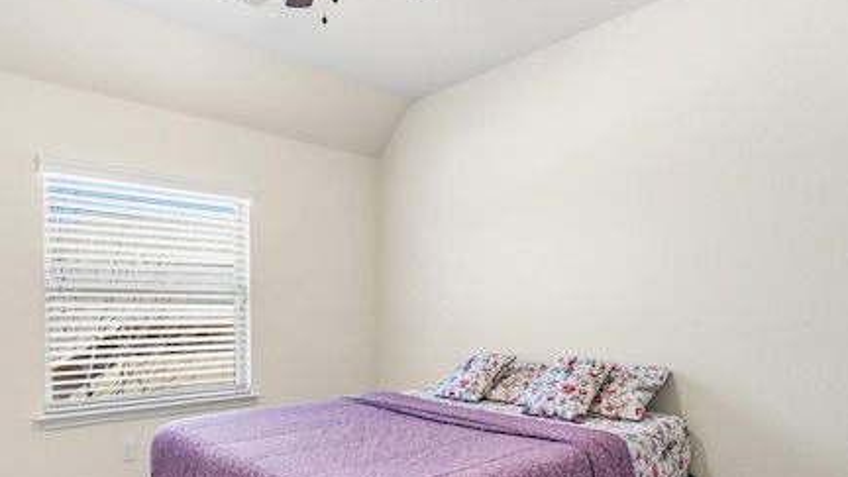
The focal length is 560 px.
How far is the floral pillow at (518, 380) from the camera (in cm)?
335.4
